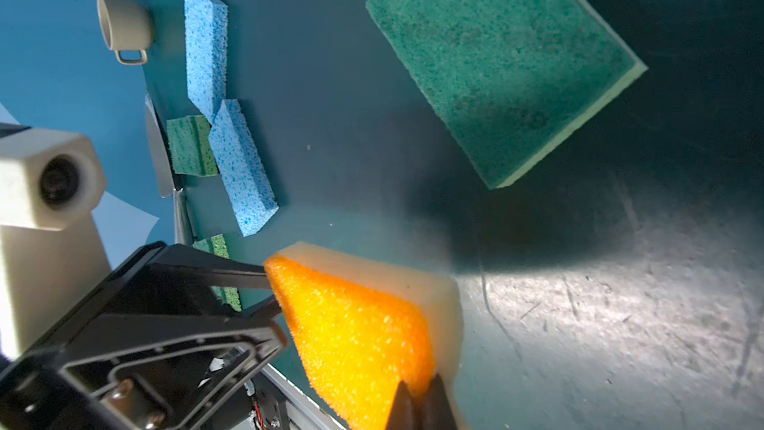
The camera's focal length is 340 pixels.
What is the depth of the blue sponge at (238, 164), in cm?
34.5
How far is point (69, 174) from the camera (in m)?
0.14
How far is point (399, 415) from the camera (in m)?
0.08
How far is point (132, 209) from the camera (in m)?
0.64
